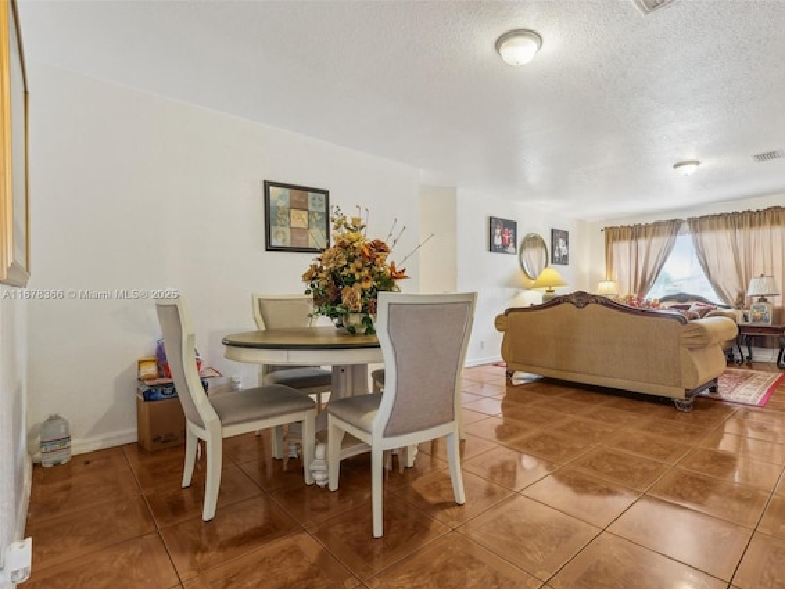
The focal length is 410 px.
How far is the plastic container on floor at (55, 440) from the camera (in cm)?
231.8
